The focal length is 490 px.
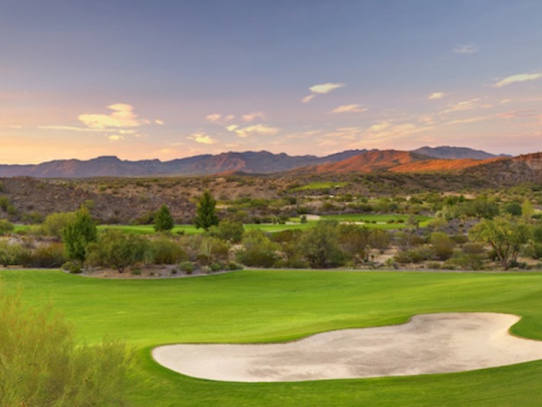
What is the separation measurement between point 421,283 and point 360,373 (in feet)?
54.0

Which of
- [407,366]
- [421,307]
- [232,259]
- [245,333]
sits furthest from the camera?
[232,259]

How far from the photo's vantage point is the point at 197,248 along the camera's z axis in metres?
39.7

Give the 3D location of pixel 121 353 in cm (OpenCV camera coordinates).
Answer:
(-248, 248, 809)

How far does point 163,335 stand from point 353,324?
652 cm

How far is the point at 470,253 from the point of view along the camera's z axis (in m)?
42.9

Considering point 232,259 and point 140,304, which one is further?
point 232,259

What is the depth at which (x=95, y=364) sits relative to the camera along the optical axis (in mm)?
7447

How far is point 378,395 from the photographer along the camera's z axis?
10.2 metres

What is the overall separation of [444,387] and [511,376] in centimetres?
177

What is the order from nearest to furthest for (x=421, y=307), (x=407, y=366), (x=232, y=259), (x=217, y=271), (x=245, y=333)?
1. (x=407, y=366)
2. (x=245, y=333)
3. (x=421, y=307)
4. (x=217, y=271)
5. (x=232, y=259)

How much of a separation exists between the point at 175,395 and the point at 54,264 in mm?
30865

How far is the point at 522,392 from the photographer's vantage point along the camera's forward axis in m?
10.0

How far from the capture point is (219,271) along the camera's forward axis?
34.7 meters

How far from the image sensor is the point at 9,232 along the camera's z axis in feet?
164

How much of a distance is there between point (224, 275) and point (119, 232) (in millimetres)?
8956

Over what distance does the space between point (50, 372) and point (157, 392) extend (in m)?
3.95

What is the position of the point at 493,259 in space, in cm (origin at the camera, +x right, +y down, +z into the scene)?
(1863, 472, 4072)

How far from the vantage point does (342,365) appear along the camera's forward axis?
12576 mm

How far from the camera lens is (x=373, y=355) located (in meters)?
13.4

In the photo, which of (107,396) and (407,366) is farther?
(407,366)

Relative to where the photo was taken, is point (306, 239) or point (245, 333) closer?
point (245, 333)

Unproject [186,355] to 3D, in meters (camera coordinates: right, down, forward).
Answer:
(-2.30, 4.15, 13.30)
